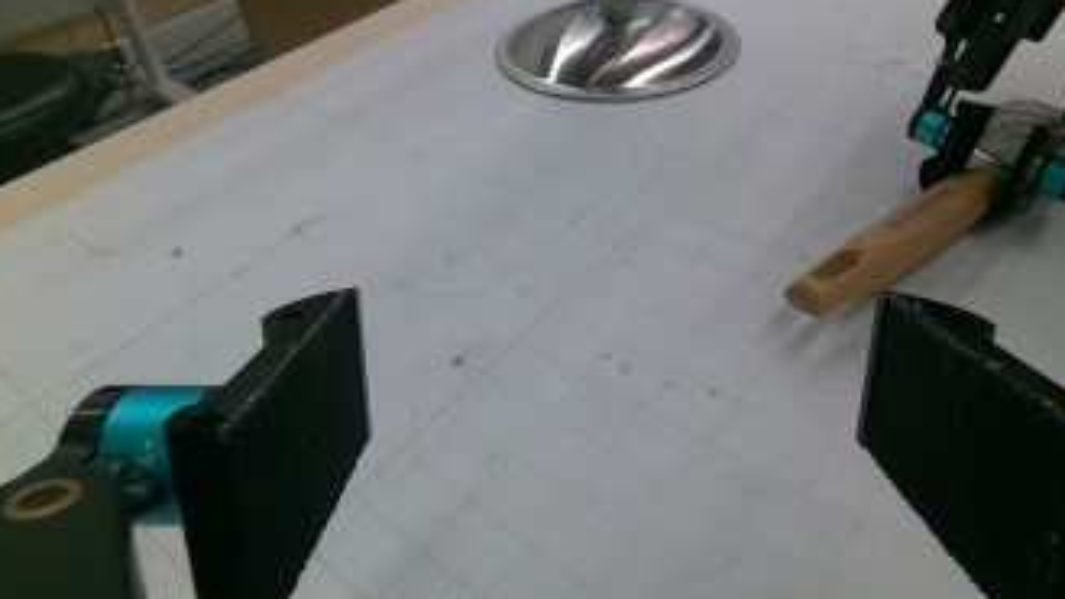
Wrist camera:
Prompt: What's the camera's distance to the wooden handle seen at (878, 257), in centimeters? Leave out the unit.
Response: 25.2

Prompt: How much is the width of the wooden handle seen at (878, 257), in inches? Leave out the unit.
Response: 0.8

